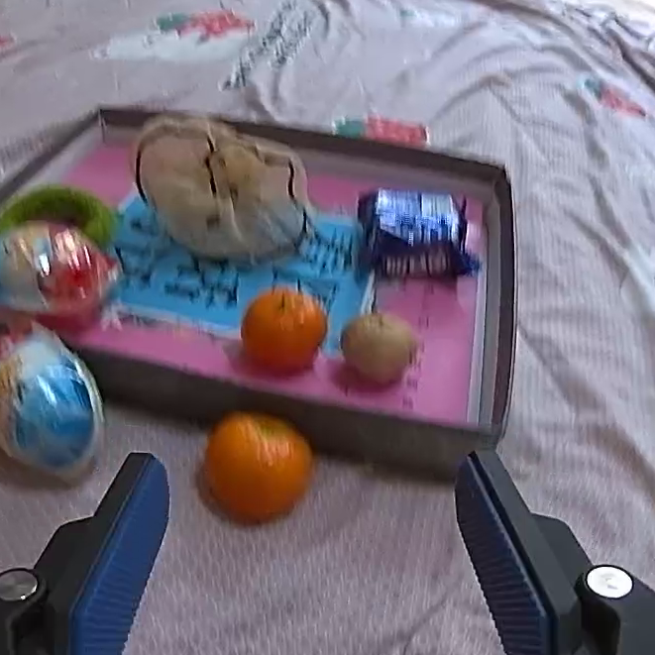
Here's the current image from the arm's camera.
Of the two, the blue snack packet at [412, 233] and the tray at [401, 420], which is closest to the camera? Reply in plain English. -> Depth-wise, of the blue snack packet at [412, 233] and the tray at [401, 420], the nearer is the tray.
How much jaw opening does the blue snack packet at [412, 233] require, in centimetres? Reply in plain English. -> Side to side, the width of the blue snack packet at [412, 233] is about 5.6 cm.
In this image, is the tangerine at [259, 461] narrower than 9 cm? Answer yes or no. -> yes
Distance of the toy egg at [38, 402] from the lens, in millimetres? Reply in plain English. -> The camera sees the toy egg at [38, 402] at a depth of 202 mm.
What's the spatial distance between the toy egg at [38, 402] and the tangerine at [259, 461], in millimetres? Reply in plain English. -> Measured in 3D, the distance from the toy egg at [38, 402] to the tangerine at [259, 461] is 83 mm.
